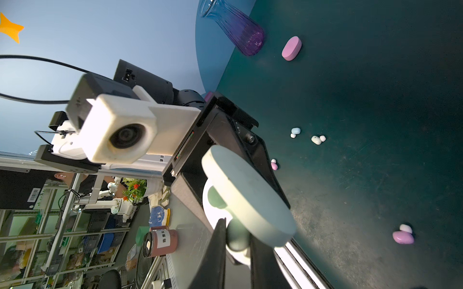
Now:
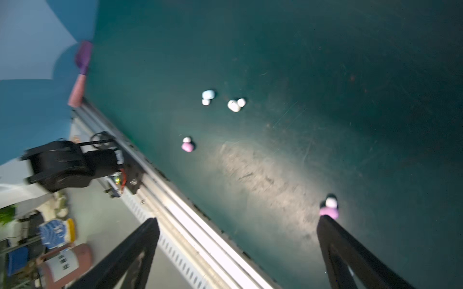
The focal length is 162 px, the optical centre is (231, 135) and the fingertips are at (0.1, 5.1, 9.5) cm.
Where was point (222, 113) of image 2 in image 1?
[305, 145]
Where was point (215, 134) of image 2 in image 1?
[297, 160]
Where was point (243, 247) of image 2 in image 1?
[314, 260]
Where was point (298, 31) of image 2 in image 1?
[374, 93]
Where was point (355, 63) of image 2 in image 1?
[426, 118]
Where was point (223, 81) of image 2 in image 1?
[308, 122]
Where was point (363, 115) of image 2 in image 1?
[436, 158]
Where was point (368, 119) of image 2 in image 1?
[442, 162]
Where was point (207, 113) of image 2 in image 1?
[293, 144]
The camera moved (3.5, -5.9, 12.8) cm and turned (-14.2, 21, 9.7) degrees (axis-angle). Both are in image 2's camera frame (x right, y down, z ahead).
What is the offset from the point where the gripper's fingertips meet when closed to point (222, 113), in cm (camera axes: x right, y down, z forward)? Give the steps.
In image 1: (305, 145)
Lens distortion: small
Corrected for the turn = (305, 145) rotated by (14.2, -21, -9.7) degrees = (239, 98)
Disparity in x = 239 - 222 = 17 px
Pixels from centre = 239 - 231 = 8 px
Depth = (focal length * move right - pixels from centre * move ahead) / disparity = (162 * 3.5 - 8 * 12.8) / 17 = (567 - 102.4) / 17 = 464.6 / 17 = 27.3 cm
Right of the camera: about -1.6 cm
Down from the camera: about -3.5 cm
Offset = (right, down, depth) - fingertips = (-1.6, -3.5, 27.3) - (0.1, 5.1, 9.5) = (-1.7, -8.6, 17.8) cm
Between the fingers? no
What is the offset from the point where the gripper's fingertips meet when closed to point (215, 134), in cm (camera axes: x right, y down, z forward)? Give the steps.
In image 1: (297, 160)
Lens distortion: small, but non-square pixels can throw off triangulation
Depth: about 28.8 cm
Right of the camera = (x - centre x) * depth / focal length = (215 - 231) * 28.8 / 162 = -2.8 cm
Down from the camera = (y - centre y) * depth / focal length = (134 - 135) * 28.8 / 162 = -0.2 cm
Offset = (right, down, depth) - fingertips = (-2.8, -0.2, 28.8) - (0.1, 5.1, 9.5) = (-2.9, -5.3, 19.3) cm
Between the fingers? no
